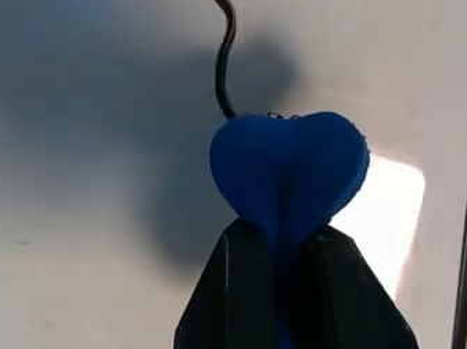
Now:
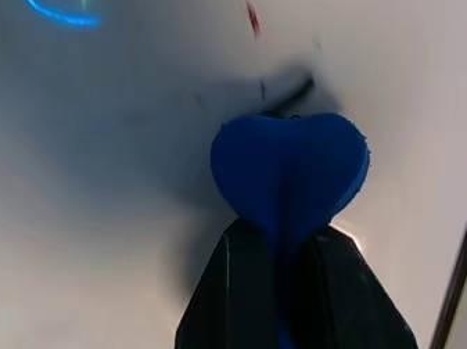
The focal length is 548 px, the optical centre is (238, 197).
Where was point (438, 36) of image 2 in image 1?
out of view
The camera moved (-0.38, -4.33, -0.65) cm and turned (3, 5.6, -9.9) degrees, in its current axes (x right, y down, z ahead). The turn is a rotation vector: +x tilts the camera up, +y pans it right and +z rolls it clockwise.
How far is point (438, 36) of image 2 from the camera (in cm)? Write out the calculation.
Match in image 1: out of view, so can't triangulate
Estimated depth: about 12.6 cm
